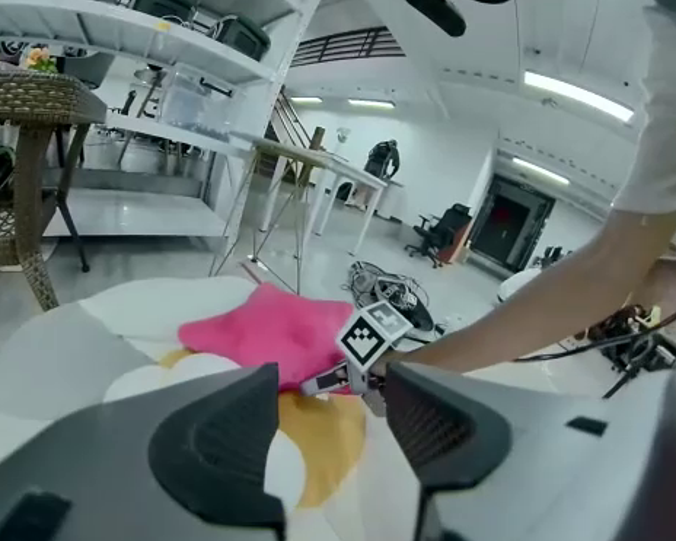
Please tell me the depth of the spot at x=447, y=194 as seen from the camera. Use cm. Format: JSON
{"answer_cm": 396.1}
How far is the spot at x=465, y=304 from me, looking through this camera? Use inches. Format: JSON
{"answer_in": 86.3}
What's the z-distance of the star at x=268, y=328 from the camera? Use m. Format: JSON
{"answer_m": 0.374}
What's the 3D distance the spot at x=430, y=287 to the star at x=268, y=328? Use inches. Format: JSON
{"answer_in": 85.6}
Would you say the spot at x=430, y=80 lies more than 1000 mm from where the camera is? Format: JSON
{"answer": true}
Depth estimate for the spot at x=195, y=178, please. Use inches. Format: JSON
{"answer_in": 56.1}
